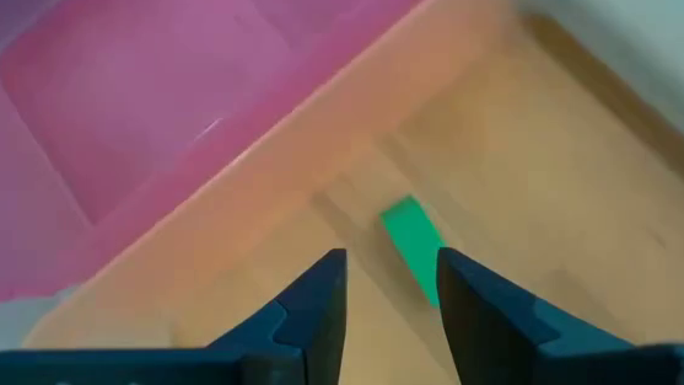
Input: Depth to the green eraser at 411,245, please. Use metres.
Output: It's roughly 0.178 metres from the lens.
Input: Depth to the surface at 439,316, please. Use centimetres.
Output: About 17.9 centimetres from the camera.
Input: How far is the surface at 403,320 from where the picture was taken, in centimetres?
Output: Estimated at 18.2 centimetres.
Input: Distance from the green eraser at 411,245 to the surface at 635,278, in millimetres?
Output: I get 98 millimetres.
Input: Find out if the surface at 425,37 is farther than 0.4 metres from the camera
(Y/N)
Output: N
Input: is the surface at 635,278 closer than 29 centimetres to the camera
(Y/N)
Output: Y
